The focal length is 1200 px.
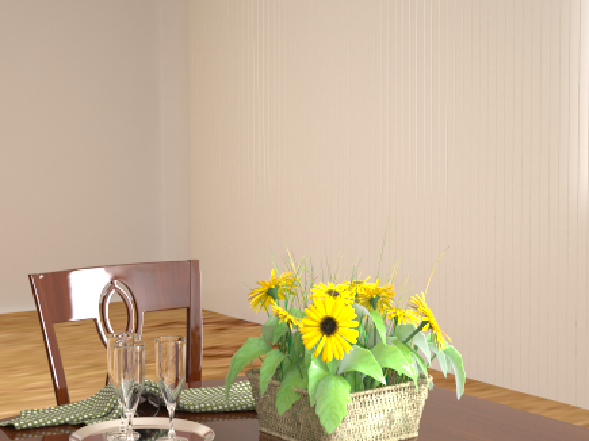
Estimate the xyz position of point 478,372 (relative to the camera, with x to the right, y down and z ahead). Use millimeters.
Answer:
(820, 679, 5416)

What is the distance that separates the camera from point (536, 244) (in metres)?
5.09

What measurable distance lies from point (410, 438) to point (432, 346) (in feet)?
0.44

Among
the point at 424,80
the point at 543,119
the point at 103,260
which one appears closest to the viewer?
the point at 543,119

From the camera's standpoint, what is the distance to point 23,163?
721cm

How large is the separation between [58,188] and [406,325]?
19.3 feet

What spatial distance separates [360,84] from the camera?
19.6 ft

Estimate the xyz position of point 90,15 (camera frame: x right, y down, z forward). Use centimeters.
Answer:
(-128, -128, 739)

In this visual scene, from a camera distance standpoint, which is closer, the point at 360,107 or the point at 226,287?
the point at 360,107

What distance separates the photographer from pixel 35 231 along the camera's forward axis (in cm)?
729

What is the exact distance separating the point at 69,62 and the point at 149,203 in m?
1.06

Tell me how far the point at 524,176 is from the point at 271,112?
190 centimetres

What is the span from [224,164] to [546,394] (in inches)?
104

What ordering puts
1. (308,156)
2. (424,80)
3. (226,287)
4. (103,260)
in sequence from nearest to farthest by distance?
1. (424,80)
2. (308,156)
3. (226,287)
4. (103,260)

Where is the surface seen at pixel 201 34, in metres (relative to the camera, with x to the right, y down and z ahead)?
(-0.56, -1.12, 7.16)

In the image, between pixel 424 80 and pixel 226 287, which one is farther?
pixel 226 287

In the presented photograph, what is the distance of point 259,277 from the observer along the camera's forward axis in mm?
6801

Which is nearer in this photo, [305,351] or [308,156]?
[305,351]

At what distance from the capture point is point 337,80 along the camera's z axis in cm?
611

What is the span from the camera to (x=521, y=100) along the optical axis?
16.7 ft

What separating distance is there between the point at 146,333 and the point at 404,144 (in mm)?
1840

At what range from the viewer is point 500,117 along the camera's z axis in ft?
17.1

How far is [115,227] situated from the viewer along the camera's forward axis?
761cm
